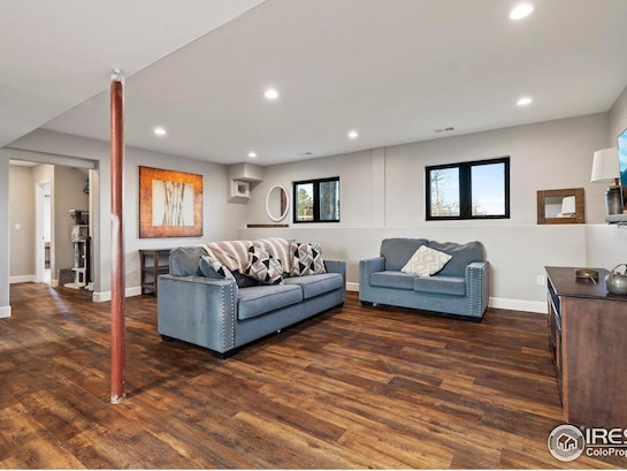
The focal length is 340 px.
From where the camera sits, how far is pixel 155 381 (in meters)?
2.43

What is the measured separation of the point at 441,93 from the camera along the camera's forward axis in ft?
11.3

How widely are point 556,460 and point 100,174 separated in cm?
611

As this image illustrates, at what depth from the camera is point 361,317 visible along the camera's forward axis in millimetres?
4099

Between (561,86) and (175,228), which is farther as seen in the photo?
(175,228)

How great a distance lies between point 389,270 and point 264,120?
8.93 ft

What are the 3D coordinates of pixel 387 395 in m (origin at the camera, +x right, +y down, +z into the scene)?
(0.48, 1.04, 2.17)

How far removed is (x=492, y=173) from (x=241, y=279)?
3.83 metres

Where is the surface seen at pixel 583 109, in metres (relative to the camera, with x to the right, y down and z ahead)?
(3.20, -1.48, 3.91)

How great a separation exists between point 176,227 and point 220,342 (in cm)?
402

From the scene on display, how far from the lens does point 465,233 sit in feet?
15.2

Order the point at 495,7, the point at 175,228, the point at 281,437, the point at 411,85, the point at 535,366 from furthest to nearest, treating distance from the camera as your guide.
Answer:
the point at 175,228
the point at 411,85
the point at 535,366
the point at 495,7
the point at 281,437

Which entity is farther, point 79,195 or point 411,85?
point 79,195

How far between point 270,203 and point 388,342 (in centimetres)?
472

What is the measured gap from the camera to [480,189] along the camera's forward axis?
194 inches

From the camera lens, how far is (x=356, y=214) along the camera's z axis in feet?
20.0

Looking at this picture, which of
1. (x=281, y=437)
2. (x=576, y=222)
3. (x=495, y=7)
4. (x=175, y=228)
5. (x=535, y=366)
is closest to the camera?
(x=281, y=437)

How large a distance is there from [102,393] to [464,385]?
8.02 ft

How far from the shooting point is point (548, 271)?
279 centimetres

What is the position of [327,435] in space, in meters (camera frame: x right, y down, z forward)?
(0.07, 1.05, 1.75)

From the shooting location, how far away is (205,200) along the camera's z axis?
6.81 m

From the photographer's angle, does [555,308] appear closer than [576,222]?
Yes

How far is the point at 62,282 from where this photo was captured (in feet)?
21.9
